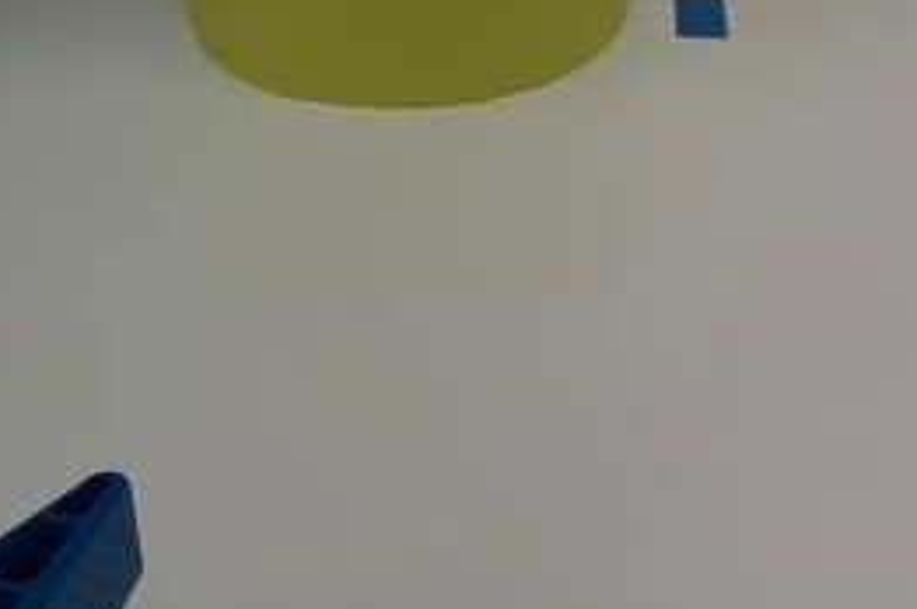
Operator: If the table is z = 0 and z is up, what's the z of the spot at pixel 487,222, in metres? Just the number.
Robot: 0.000
